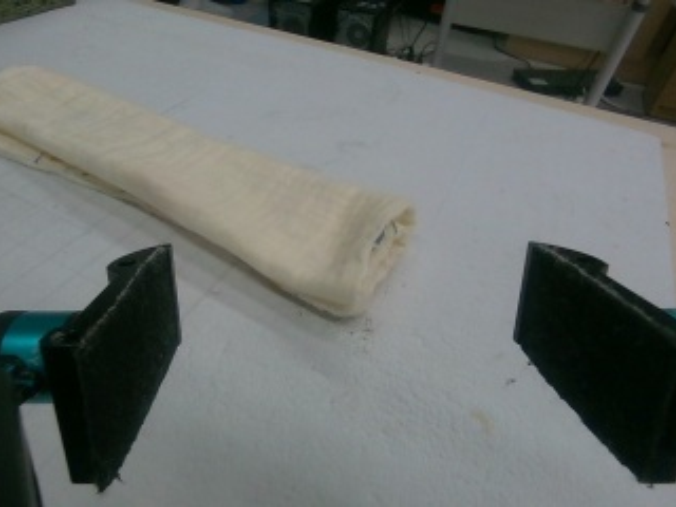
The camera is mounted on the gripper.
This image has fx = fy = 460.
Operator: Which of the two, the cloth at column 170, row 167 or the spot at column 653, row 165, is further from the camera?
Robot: The spot at column 653, row 165.
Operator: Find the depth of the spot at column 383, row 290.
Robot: 22.0 centimeters.
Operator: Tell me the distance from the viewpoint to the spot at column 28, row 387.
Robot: 6.7 centimeters.
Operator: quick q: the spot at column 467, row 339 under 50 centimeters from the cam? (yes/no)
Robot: Yes.
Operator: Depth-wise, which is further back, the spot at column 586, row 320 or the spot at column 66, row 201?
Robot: The spot at column 66, row 201.
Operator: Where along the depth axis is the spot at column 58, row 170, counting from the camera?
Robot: 25.4 centimeters.
